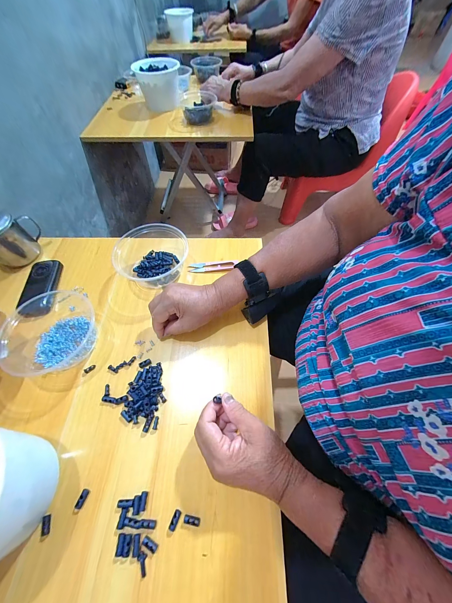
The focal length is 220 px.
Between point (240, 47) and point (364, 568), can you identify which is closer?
point (364, 568)

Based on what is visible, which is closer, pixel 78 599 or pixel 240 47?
pixel 78 599

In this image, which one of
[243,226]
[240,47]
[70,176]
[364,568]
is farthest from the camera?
[240,47]

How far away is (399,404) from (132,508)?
1.046 feet

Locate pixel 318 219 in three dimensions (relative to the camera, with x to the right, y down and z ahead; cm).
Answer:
(13.1, -11.7, 31.5)

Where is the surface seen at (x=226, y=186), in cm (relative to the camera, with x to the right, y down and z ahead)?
(0.3, -68.9, 133.7)

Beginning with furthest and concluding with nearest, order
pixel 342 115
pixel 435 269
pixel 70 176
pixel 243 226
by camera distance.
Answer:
pixel 243 226 > pixel 342 115 > pixel 70 176 > pixel 435 269

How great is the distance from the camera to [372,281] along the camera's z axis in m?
0.197

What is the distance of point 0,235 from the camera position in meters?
0.416

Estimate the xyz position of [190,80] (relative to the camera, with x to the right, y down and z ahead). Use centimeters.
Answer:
(-14.7, -91.4, 91.9)

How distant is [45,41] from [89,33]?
26.5 centimetres

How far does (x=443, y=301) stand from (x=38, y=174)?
2.900ft

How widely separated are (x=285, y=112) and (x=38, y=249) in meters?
1.020

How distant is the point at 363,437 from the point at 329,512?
0.077 meters

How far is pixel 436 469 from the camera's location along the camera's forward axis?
150 mm

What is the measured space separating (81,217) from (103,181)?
0.231 m

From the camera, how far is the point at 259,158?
897 millimetres

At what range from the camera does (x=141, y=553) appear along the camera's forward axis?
252mm

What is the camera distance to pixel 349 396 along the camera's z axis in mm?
228

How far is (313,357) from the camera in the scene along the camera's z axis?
296 mm

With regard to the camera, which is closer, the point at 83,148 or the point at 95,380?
the point at 95,380

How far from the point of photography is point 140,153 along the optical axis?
117.6cm

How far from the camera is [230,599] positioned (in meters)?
0.233
